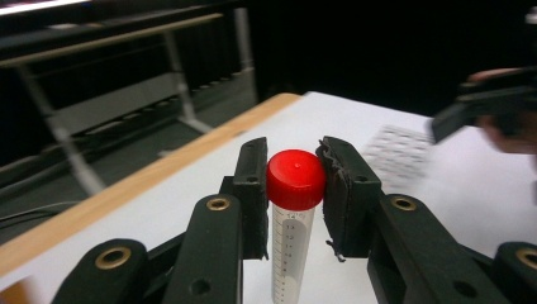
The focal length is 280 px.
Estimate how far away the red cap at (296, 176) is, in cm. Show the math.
Actual span ≈ 2.1 cm
Edge pixels: (296, 150), (296, 209)
Span in pixels = 209 - 150 = 59 px
Depth = focal length · actual span / span in pixels = 280 · 2.1 / 59 = 10.0 cm
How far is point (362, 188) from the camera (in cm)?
7.3
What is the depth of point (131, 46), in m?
1.798
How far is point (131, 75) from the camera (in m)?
1.859
